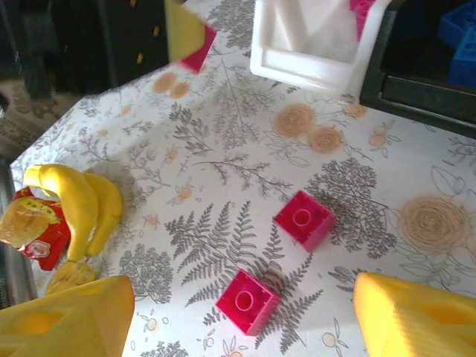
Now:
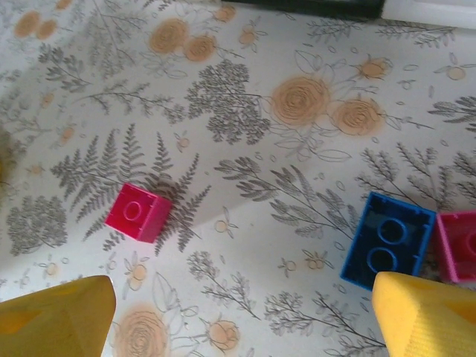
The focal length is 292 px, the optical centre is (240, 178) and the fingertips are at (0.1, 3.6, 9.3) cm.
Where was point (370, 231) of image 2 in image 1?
out of view
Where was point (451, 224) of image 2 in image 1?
out of view
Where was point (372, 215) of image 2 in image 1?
out of view
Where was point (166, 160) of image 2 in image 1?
[277, 248]
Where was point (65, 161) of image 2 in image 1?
[179, 220]
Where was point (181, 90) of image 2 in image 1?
[301, 179]
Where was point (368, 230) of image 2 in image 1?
out of view
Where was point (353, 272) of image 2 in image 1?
out of view
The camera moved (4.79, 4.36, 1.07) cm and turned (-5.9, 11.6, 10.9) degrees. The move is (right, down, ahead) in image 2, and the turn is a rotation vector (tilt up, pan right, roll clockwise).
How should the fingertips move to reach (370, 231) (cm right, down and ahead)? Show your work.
In image 1: out of view, so can't triangulate
Depth by eye: about 15.7 cm
Right of the camera = (x - centre x) * depth / focal length = (370 - 240) * 15.7 / 292 = 7.0 cm
Down from the camera = (y - centre y) * depth / focal length = (231 - 178) * 15.7 / 292 = 2.8 cm
From the fingertips = (right, down, depth) - fingertips = (7.0, 2.8, 15.7) - (0.1, 3.6, 9.3) = (6.9, -0.8, 6.4) cm
Between the fingers? no
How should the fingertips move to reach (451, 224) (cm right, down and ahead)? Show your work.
In image 1: out of view, so can't triangulate
Depth by eye: about 14.2 cm
Right of the camera: about 10.4 cm
Down from the camera: about 2.3 cm
From the fingertips = (right, down, depth) - fingertips = (10.4, 2.3, 14.2) - (0.1, 3.6, 9.3) = (10.3, -1.3, 4.9) cm
Between the fingers? no
